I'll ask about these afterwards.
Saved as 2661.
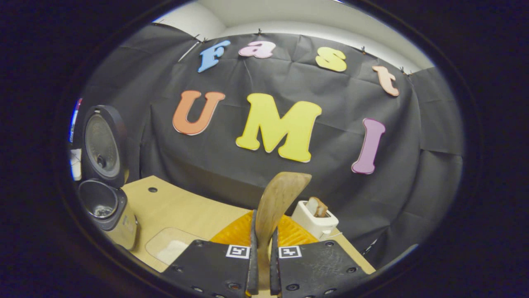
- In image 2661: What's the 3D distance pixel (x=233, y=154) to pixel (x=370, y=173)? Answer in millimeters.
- Approx. 679 millimetres.
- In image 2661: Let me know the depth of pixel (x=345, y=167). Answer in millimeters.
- Approx. 531 millimetres.
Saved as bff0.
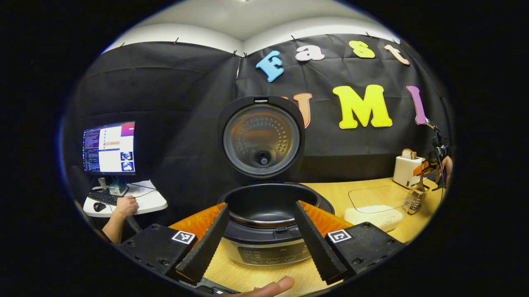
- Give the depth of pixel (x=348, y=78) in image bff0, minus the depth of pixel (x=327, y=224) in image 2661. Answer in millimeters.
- 130 millimetres.
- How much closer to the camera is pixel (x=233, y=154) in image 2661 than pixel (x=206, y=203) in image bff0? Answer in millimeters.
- 152 millimetres.
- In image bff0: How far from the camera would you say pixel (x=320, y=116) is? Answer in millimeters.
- Approx. 632 millimetres.
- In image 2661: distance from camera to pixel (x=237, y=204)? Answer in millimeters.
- Approx. 664 millimetres.
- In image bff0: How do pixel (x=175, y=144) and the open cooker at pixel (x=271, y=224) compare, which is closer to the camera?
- The open cooker at pixel (x=271, y=224).
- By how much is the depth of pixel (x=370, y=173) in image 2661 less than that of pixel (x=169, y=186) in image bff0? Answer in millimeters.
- 157 millimetres.
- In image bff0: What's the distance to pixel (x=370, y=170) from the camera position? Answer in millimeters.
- Approx. 519 millimetres.
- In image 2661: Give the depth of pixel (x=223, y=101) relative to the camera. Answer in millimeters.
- Approx. 650 millimetres.
